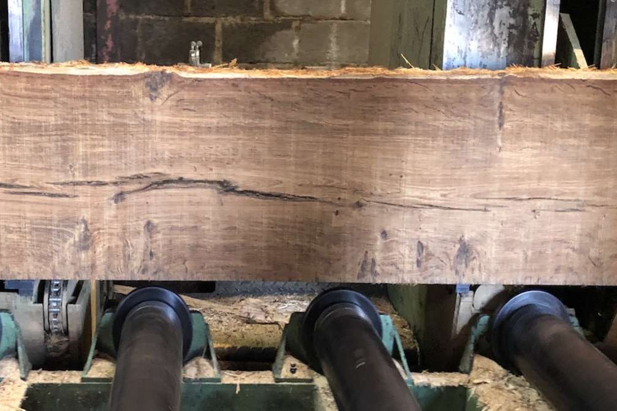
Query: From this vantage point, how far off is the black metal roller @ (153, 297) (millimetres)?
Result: 2394 millimetres
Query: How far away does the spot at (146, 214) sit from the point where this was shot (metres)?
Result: 2.281 metres
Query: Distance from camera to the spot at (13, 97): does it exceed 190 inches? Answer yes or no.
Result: No
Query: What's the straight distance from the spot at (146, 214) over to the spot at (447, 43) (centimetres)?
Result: 84.6 centimetres
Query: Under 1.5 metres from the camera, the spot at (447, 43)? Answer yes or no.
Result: No
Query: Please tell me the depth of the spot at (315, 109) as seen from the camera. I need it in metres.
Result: 2.258 metres
